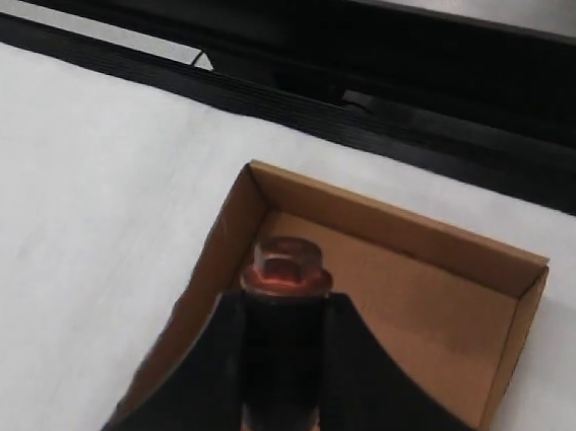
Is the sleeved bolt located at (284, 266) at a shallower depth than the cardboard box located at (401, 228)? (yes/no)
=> Yes
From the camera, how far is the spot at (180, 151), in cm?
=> Approximately 30.8 centimetres
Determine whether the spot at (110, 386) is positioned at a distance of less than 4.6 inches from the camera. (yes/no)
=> No
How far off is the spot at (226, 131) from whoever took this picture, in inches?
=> Approximately 12.0 inches
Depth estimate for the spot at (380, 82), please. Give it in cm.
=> Approximately 30.7 centimetres
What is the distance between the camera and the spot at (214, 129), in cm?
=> Approximately 30.8 centimetres
